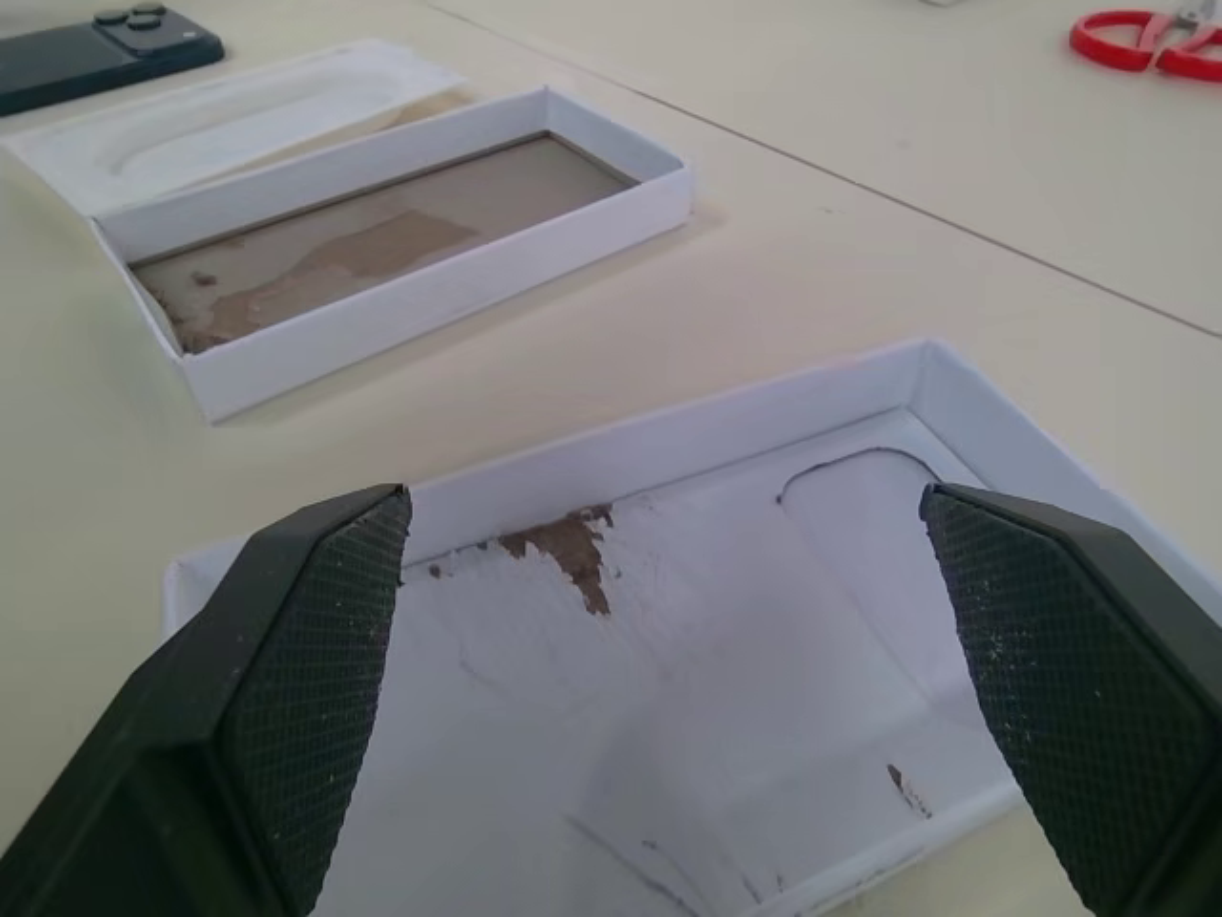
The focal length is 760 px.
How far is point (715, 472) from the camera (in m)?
0.197
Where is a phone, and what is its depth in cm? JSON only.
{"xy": [142, 42], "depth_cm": 38.5}
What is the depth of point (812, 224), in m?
0.289
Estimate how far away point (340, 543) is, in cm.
7.8
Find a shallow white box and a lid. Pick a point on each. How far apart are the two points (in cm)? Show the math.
Shallow white box: at (684, 753), depth ≈ 14.4 cm
Lid: at (117, 157), depth ≈ 32.8 cm
Offset in the image plane ≈ 29.7 cm
Depth offset = 32.8 − 14.4 = 18.4 cm
Distance = √(offset in the image plane² + depth offset²) = √(29.7² + 18.4²) = 34.9 cm
